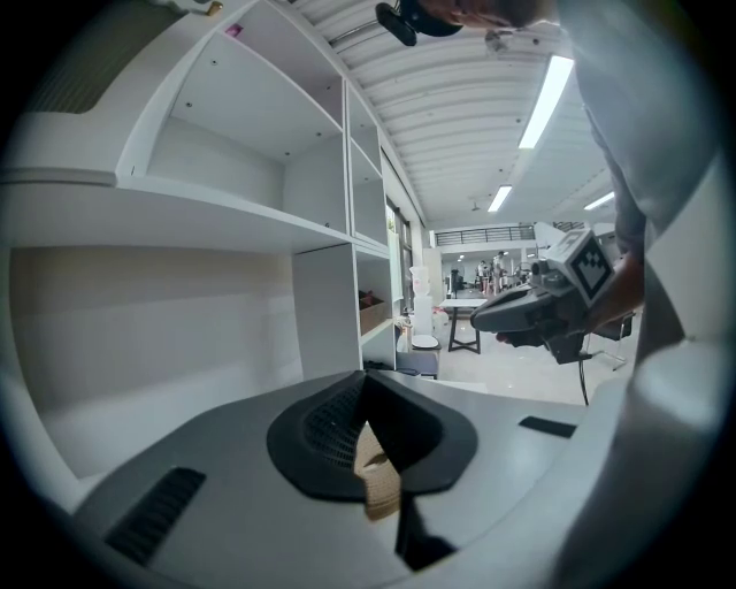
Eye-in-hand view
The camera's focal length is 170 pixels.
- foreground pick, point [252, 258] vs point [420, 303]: Point [252, 258].
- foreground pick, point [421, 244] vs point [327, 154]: Point [327, 154].
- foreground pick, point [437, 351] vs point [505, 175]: Point [437, 351].
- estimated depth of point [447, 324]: 3.69 m.
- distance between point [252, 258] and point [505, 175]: 4.15 m.
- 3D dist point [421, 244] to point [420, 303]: 1.87 m.
